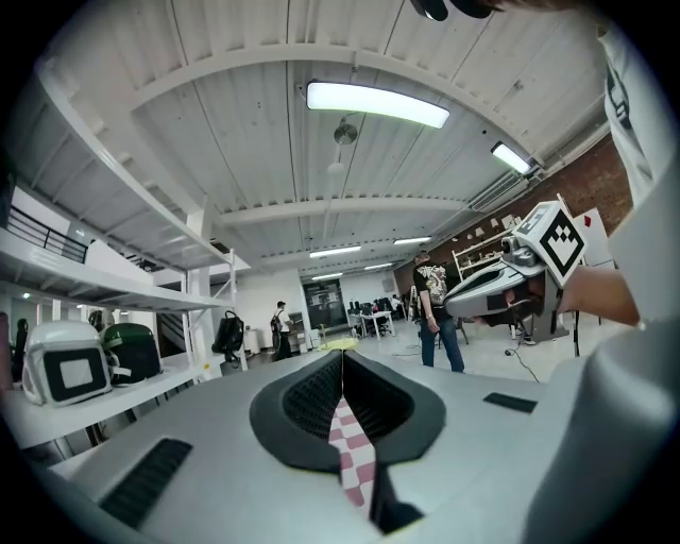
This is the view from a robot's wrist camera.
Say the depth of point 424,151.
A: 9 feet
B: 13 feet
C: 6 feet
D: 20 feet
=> C
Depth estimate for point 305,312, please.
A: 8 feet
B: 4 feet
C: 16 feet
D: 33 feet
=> C
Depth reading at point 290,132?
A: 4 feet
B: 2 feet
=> A
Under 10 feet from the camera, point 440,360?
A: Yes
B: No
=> A
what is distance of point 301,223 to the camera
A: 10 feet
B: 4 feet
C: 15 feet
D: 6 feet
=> A
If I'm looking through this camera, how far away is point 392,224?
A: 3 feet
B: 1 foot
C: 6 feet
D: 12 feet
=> D
